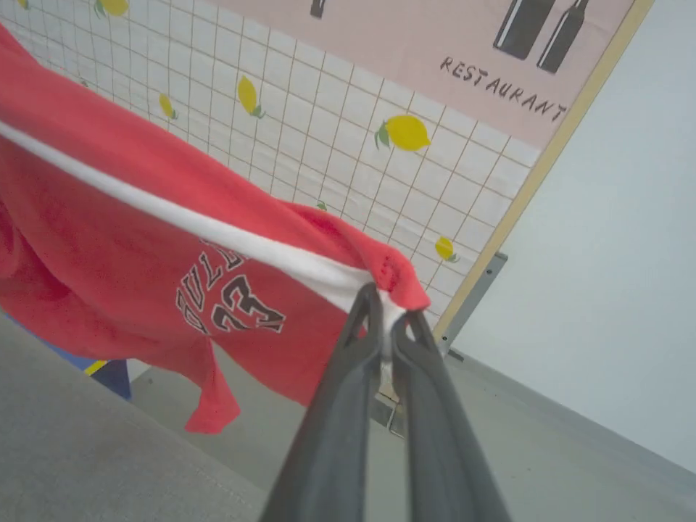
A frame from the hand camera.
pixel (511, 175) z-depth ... 0.51 metres
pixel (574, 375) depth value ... 0.82 metres
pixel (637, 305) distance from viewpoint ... 0.68 metres
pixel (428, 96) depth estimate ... 0.50 metres
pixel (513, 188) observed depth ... 0.51 metres
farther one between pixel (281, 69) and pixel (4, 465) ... pixel (281, 69)
